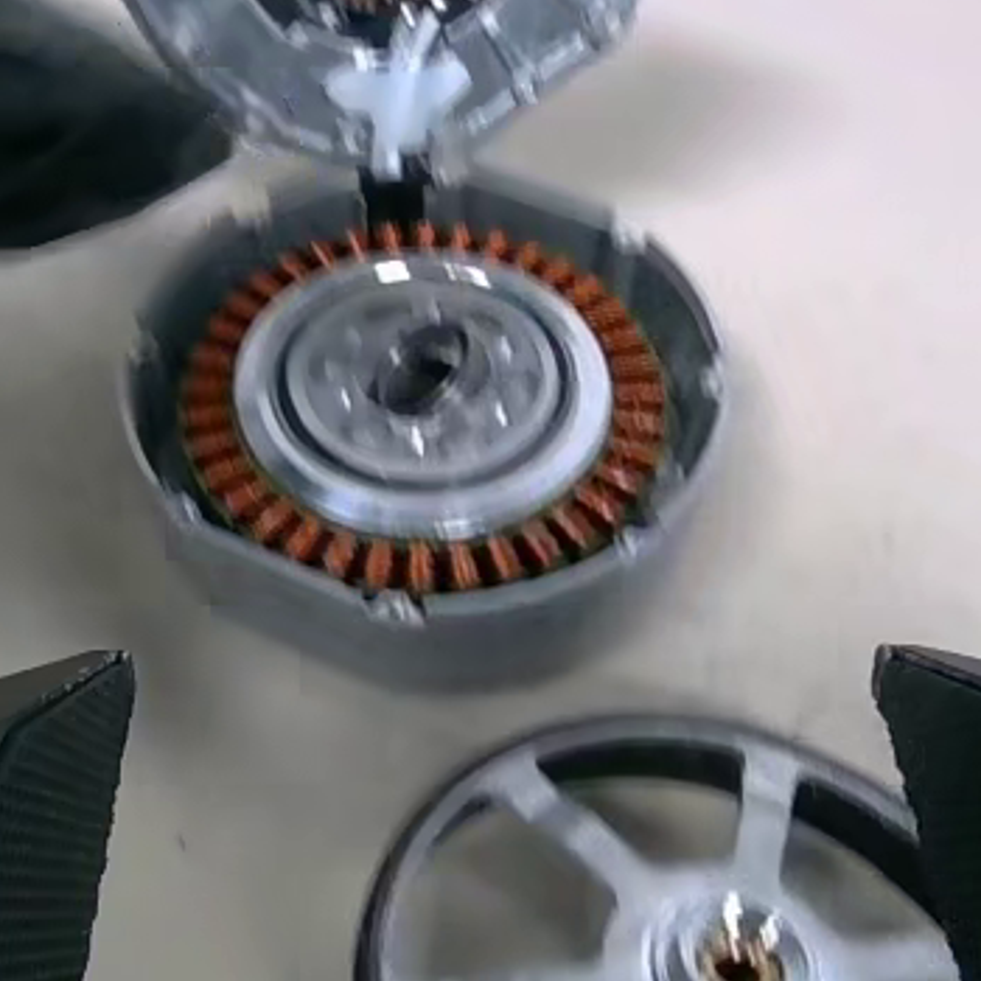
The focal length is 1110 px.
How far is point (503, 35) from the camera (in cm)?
18.9
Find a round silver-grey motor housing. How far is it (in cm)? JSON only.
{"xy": [522, 629], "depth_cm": 16.3}
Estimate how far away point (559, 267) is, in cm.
19.4
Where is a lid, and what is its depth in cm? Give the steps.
Pixel: (368, 26)
Edge pixels: (147, 32), (623, 32)
Apparent size = 623 - 147 = 476 px
True size ≈ 8.0 cm
Depth = focal length * true size / apparent size = 1110 * 8.0 / 476 = 18.7 cm
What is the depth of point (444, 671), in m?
0.170
